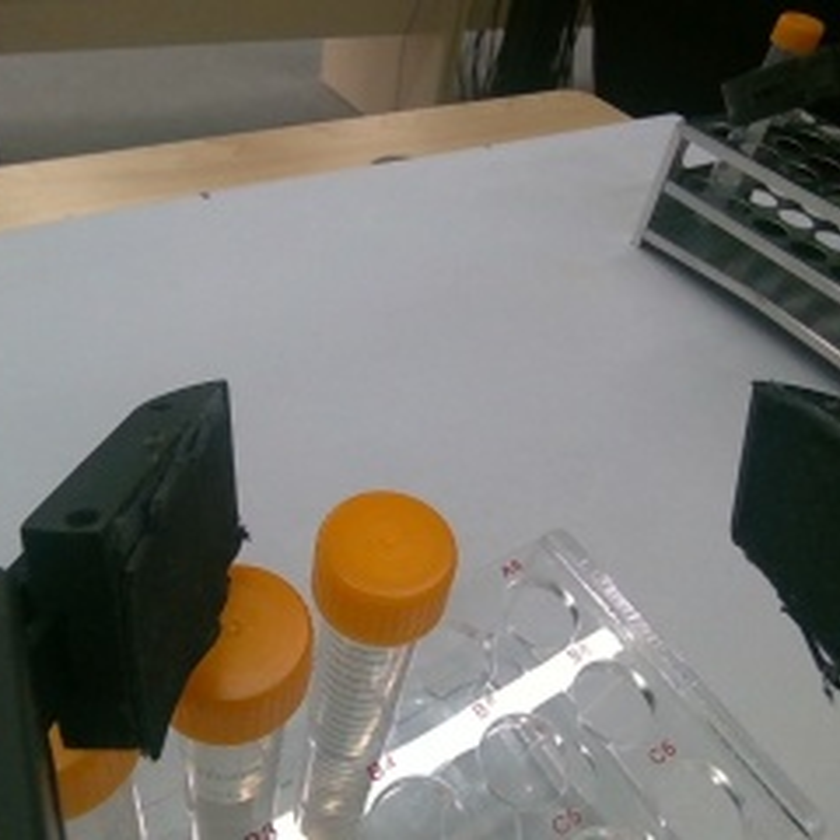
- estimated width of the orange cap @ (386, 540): 0.7 inches
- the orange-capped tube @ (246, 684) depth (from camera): 3.3 inches
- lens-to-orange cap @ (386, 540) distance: 4.4 inches
